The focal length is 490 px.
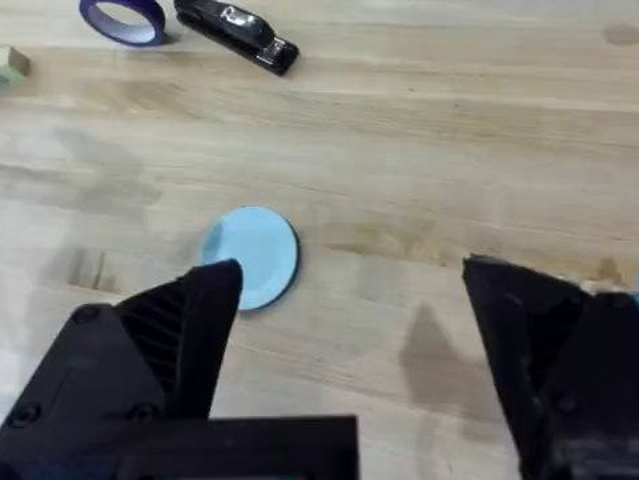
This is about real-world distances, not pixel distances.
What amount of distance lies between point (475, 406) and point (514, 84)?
330mm

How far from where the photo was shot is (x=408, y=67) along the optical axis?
54.4cm

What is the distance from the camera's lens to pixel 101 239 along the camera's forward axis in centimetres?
60.5

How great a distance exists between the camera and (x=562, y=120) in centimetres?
48.1

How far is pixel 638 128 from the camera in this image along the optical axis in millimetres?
458

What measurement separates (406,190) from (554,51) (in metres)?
0.216

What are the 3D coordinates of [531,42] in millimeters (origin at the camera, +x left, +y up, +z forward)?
(-229, 214, 510)

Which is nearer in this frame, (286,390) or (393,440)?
(393,440)

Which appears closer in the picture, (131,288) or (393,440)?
(393,440)

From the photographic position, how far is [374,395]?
46.9 centimetres

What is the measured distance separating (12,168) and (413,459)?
0.618 metres

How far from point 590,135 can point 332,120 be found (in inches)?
10.69

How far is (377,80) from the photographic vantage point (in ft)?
1.808

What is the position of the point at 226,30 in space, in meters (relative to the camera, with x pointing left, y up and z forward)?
(0.106, 0.242, 0.565)

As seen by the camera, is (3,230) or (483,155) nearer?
(483,155)

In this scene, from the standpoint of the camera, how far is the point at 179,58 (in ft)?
2.103

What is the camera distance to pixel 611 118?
467 mm
